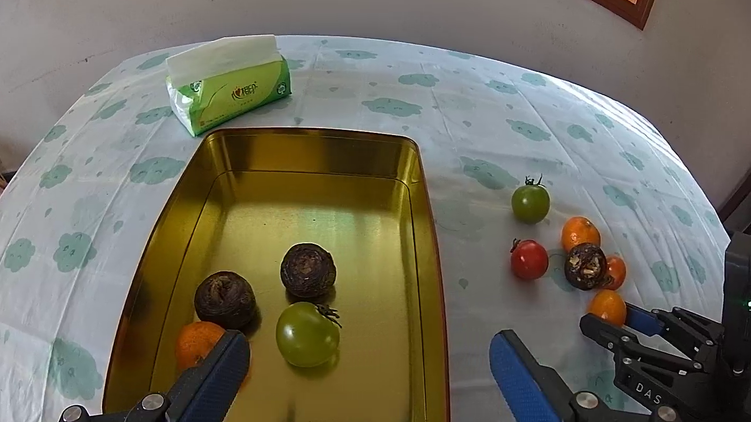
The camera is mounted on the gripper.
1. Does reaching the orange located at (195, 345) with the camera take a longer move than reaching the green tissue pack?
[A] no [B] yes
[A] no
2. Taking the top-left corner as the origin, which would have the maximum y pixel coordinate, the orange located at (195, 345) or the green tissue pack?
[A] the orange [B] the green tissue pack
[A] the orange
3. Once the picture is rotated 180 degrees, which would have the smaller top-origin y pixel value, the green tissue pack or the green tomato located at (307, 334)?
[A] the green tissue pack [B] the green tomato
[B] the green tomato
